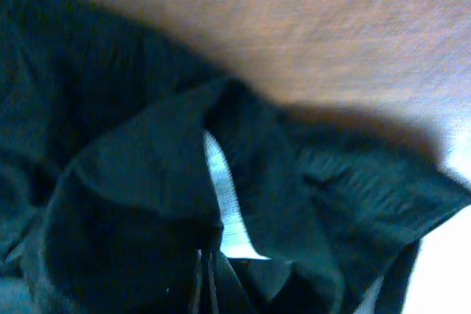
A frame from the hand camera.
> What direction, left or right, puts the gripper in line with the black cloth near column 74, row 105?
left
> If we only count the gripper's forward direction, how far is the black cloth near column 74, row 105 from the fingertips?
around 100 millimetres
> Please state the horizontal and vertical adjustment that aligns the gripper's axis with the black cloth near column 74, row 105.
80 millimetres to the left, 28 millimetres up
